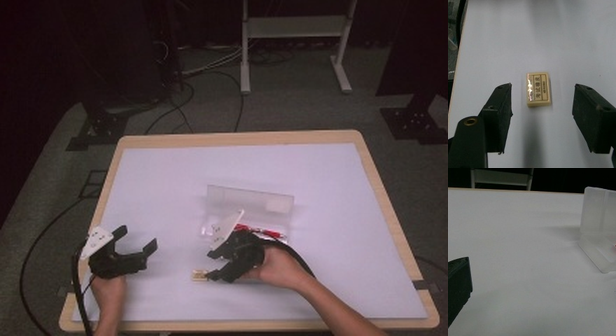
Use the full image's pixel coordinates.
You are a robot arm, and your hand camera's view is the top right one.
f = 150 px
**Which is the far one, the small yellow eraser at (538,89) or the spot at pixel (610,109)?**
small yellow eraser at (538,89)

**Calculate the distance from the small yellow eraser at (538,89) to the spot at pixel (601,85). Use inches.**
2.7

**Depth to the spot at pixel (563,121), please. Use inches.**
5.8

